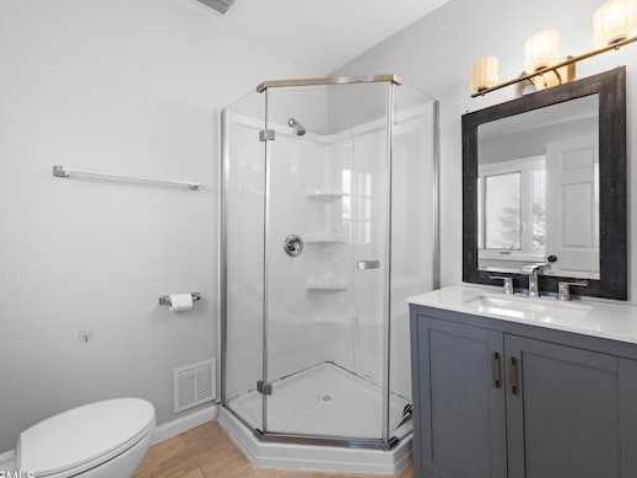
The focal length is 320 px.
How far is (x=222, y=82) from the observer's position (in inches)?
82.5

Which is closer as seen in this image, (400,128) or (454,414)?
(454,414)

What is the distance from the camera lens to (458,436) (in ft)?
4.47

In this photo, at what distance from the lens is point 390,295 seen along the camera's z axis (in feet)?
5.85

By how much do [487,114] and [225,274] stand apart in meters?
1.79

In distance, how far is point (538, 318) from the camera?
118 centimetres

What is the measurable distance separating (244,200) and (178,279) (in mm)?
629

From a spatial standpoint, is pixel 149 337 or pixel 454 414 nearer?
pixel 454 414

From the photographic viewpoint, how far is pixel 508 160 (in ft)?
5.45

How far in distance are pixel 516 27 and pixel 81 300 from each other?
2.61 meters

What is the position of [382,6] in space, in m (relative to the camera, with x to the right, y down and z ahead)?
(0.38, -1.40, 1.94)

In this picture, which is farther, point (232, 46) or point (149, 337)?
point (232, 46)

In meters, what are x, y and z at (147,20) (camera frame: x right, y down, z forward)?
(-0.98, -1.25, 1.78)

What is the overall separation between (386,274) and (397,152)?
2.25 ft

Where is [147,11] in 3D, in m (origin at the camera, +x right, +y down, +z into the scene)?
(-0.98, -1.30, 1.79)

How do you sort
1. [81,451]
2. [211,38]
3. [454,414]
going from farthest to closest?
[211,38] > [454,414] > [81,451]

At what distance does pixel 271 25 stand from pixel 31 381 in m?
2.41

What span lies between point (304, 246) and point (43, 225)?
1346 millimetres

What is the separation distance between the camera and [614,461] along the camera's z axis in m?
1.02

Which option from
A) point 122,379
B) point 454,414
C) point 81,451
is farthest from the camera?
point 122,379

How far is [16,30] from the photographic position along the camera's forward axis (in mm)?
1398

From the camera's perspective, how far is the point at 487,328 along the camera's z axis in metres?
1.27

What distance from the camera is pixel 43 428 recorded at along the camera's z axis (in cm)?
119
